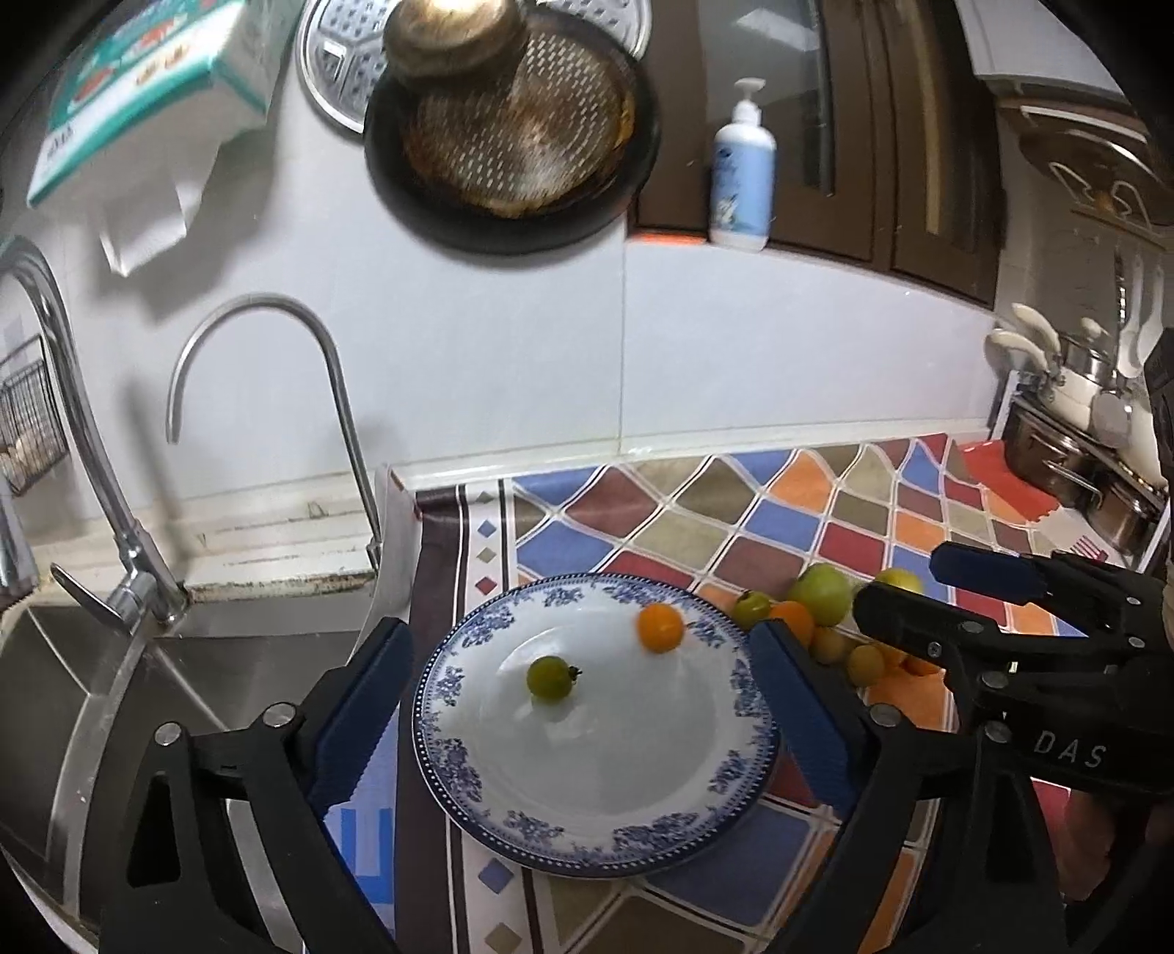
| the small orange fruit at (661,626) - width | 0.03 meters. |
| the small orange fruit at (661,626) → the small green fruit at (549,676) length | 0.08 meters. |
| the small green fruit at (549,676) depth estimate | 0.25 meters. |
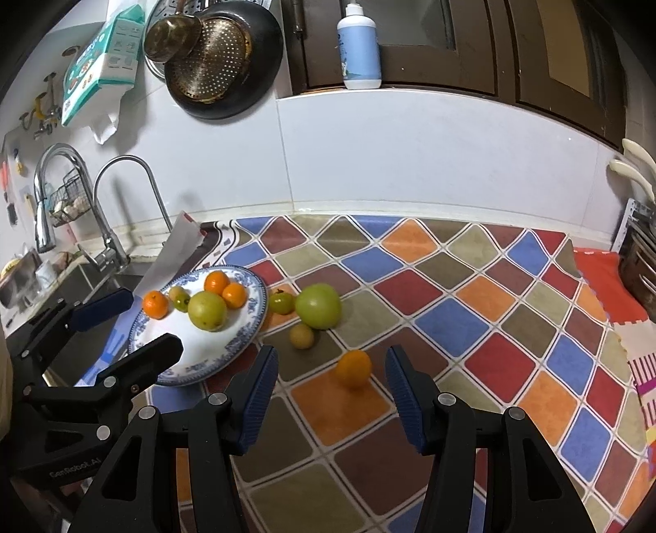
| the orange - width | 0.03 meters. |
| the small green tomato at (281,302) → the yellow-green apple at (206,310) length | 0.09 meters. |
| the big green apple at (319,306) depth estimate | 0.26 meters. |
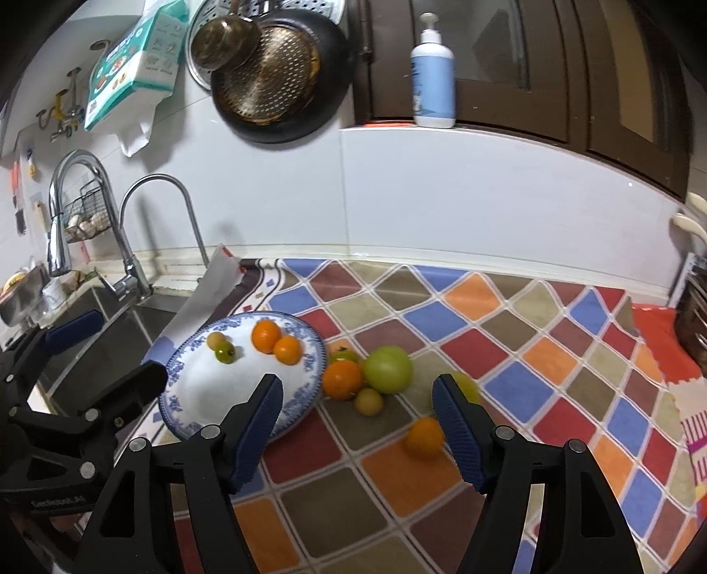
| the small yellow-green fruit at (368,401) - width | 0.03 meters. |
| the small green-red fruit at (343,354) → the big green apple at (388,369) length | 0.06 meters. |
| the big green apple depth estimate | 0.25 meters. |
